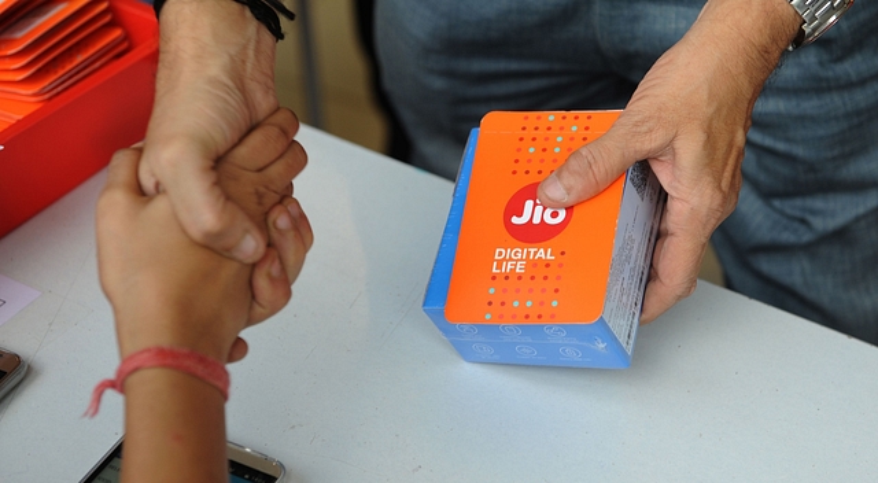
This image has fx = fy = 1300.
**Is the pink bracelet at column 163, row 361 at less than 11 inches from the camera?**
nope

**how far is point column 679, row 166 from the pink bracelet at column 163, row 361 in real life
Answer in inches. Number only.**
13.4

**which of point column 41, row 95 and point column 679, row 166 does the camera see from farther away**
point column 41, row 95

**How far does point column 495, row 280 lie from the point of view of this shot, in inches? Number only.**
30.1

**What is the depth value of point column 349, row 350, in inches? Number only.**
33.5

